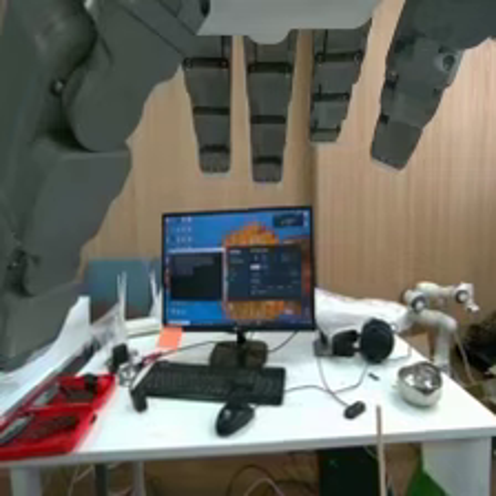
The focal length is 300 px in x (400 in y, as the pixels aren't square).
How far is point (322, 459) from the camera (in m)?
1.00
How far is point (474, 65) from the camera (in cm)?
267.6
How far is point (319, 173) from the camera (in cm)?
257.7
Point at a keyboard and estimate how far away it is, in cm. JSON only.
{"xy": [164, 379], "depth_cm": 94.1}
